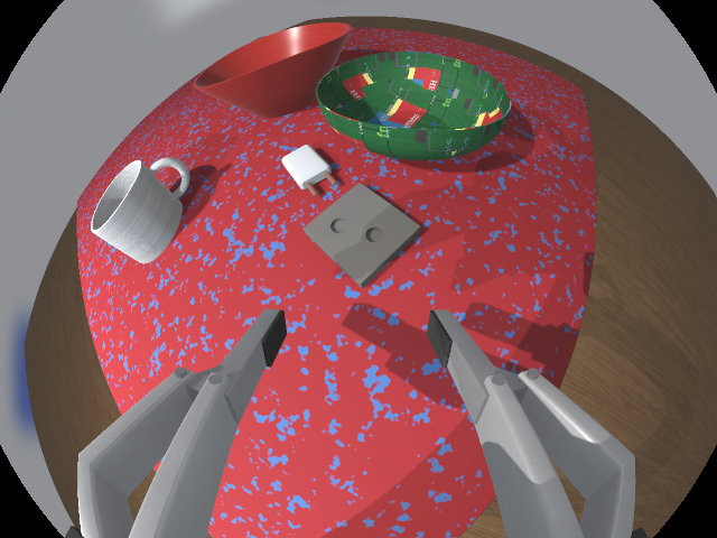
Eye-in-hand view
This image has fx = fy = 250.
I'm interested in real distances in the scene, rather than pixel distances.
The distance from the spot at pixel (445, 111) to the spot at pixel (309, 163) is 16.5 centimetres.
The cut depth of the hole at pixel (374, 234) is 0.4 centimetres.
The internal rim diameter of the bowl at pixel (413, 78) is 17.4 centimetres.
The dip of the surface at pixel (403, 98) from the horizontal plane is 30°.
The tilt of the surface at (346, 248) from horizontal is 0°.
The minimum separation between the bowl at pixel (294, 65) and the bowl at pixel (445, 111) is 1.9 centimetres.
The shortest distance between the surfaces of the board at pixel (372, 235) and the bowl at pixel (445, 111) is 2.7 centimetres.
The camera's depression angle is 66°.
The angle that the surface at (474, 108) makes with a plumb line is 46°.
